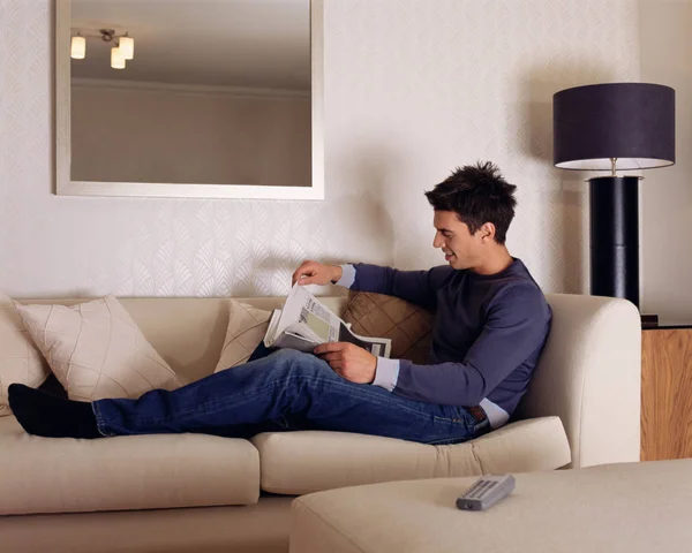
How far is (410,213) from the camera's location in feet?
10.8

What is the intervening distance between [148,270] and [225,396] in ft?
3.54

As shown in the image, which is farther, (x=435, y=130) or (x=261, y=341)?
(x=435, y=130)

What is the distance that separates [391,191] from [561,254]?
75cm

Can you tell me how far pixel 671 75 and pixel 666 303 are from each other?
0.95 m

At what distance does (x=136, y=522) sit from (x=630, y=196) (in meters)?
2.12

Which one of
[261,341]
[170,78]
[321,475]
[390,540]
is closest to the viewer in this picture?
[390,540]

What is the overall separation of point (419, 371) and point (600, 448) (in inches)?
21.4

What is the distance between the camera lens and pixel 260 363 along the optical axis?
2133 millimetres

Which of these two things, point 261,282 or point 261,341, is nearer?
point 261,341

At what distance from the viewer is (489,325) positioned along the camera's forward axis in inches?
88.8

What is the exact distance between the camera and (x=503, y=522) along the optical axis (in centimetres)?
126

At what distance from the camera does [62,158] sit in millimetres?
2959

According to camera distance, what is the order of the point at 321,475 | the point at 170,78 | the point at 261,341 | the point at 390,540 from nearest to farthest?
the point at 390,540
the point at 321,475
the point at 261,341
the point at 170,78

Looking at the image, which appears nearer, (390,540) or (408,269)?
(390,540)

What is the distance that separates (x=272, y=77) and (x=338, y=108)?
10.6 inches

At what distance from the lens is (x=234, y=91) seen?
3.15m

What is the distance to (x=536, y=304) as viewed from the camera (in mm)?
2322

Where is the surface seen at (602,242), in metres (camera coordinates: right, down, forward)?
(0.94, -0.13, 3.14)

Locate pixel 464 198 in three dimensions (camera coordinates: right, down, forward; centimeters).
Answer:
(34, -23, 249)

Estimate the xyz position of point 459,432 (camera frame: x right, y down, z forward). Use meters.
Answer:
(0.30, 0.41, 2.24)

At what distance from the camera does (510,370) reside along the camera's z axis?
7.33 ft

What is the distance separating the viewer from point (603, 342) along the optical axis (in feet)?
7.43
